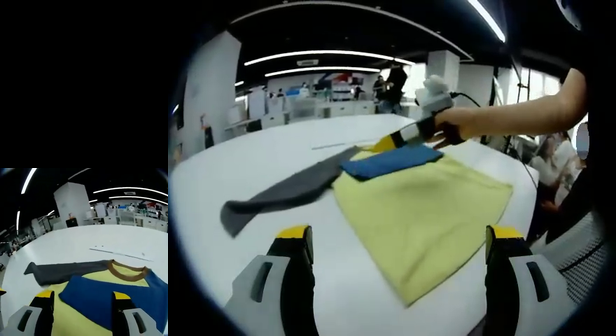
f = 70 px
How far from the camera would you say the blue sleeve at column 103, row 302 is? [centimeters]
=> 12.6 centimetres
From the camera's viewpoint, is the grey sleeve at column 63, row 271 closer in than the tan collar at column 128, row 273?
=> no
Pixel column 88, row 207 is it farther from camera than pixel column 98, row 229?
=> yes
From the camera, how far is pixel column 101, row 291? [centimeters]
=> 15.2 centimetres
